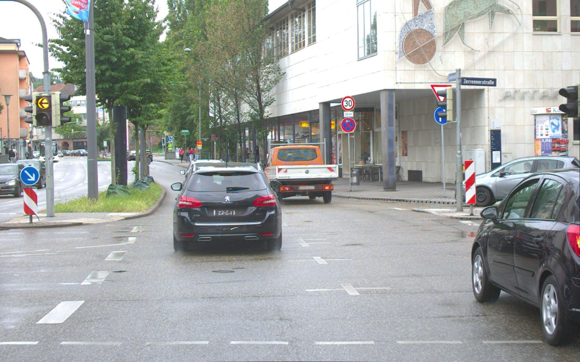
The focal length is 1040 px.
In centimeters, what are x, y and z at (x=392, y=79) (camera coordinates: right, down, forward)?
(388, -362, 3860)

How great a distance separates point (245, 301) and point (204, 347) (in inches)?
109

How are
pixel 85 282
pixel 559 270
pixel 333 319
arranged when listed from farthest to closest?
pixel 85 282 → pixel 333 319 → pixel 559 270

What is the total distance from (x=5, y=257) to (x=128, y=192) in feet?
52.4

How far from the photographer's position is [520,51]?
39.5m

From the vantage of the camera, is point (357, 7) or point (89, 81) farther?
point (357, 7)

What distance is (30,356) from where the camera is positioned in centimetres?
830

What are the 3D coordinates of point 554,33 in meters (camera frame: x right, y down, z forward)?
(10.27, -5.51, 39.91)

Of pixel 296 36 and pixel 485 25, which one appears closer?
pixel 485 25

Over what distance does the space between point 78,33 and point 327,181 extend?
9.29m

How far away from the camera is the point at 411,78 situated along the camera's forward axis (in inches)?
1522

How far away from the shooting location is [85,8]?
29164 mm

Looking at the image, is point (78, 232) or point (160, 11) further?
point (160, 11)

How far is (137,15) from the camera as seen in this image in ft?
103

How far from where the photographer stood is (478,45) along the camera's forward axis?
39132 millimetres

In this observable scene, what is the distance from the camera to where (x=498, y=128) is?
3730cm

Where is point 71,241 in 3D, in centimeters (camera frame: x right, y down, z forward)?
(-410, 121, 1961)

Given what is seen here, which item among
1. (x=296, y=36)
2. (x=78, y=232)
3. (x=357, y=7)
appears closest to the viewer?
(x=78, y=232)

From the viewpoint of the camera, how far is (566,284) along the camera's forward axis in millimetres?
8055

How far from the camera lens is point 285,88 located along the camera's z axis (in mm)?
65666

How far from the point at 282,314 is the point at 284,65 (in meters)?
52.1

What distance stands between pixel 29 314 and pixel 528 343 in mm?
5124

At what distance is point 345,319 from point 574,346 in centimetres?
273
